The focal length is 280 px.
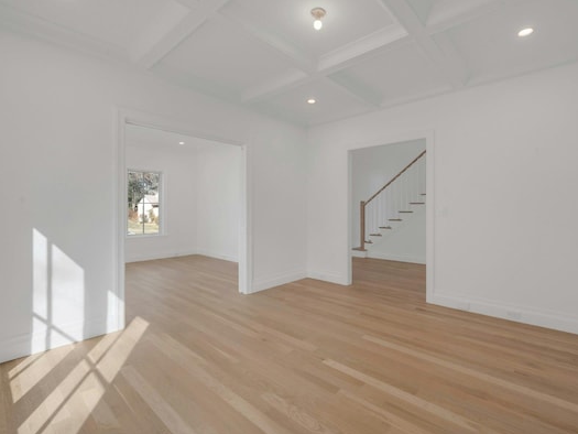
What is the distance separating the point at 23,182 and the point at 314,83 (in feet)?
9.89

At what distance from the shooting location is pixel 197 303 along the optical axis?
3874mm

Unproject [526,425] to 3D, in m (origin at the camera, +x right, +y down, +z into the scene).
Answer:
(1.41, 1.23, 1.54)

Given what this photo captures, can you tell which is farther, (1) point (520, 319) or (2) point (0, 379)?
(1) point (520, 319)

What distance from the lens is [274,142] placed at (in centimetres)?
462

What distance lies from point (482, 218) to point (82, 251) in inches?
172

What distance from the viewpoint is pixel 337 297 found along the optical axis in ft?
13.1

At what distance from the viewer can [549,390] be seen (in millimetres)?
1828

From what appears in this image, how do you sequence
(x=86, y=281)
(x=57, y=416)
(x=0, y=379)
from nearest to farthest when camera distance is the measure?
(x=57, y=416), (x=0, y=379), (x=86, y=281)

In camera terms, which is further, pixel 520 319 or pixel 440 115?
pixel 440 115

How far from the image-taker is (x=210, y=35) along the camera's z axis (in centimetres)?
259

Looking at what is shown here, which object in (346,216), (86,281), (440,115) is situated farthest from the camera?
(346,216)

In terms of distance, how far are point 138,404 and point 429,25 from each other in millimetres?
3505

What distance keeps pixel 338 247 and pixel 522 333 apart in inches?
104

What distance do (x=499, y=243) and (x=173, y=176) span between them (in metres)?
7.27

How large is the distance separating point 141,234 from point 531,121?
7793 mm

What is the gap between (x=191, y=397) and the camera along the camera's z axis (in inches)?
77.5

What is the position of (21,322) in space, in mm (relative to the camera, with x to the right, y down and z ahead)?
(-2259, 894, 2595)

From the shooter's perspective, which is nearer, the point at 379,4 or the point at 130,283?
the point at 379,4

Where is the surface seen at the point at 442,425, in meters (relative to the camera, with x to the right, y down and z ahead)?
(0.91, 1.23, 1.59)

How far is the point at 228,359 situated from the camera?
2.43 m

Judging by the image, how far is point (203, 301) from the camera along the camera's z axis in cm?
396

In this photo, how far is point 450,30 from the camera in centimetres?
235
